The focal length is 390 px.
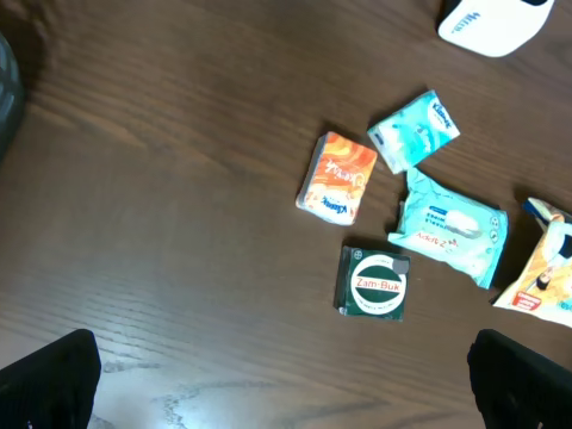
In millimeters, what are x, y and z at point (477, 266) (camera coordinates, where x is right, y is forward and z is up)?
(190, 385, -51)

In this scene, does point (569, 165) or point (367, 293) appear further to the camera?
point (569, 165)

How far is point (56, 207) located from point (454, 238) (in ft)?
1.185

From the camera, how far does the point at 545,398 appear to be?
67mm

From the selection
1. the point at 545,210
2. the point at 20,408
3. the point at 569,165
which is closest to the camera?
the point at 20,408

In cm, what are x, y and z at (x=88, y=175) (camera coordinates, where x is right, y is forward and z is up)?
(-17.0, 32.9, 3.3)

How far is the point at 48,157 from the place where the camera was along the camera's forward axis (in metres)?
0.322

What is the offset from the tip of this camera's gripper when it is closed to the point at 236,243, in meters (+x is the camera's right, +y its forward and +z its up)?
(-0.043, 0.261, 0.007)

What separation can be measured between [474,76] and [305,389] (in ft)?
1.221

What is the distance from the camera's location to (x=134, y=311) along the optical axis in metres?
0.334

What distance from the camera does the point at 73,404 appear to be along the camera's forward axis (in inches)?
3.46

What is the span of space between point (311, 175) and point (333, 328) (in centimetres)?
15.0

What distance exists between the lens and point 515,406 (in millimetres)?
75

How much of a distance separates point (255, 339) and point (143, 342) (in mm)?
99

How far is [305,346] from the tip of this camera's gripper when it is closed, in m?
0.290

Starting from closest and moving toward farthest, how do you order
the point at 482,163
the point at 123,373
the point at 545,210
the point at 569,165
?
the point at 123,373
the point at 545,210
the point at 482,163
the point at 569,165

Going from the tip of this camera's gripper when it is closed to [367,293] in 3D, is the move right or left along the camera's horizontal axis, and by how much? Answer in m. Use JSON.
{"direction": "right", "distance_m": 0.078}

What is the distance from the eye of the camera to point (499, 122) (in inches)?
16.86

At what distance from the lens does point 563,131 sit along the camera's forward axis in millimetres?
449

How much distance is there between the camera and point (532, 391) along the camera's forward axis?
7.0 centimetres

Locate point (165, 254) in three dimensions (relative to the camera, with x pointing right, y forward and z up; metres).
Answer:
(-0.107, 0.342, -0.035)

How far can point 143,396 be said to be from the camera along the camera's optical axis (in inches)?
13.15

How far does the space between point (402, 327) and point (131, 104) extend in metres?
0.335

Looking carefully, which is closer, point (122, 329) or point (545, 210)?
point (122, 329)

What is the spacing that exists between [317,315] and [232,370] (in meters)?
0.093

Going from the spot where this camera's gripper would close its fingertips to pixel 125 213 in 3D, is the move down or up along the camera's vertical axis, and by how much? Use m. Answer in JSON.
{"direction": "up", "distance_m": 0.034}

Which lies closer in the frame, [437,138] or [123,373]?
[123,373]
